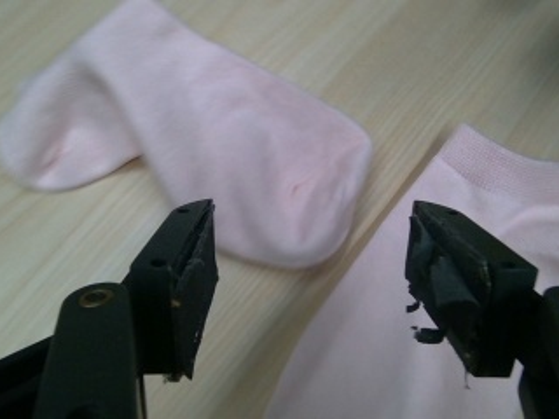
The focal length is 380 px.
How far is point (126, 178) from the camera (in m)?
0.17
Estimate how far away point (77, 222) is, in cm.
16.2
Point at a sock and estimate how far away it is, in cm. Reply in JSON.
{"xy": [147, 91], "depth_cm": 17.7}
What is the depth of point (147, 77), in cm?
18.1
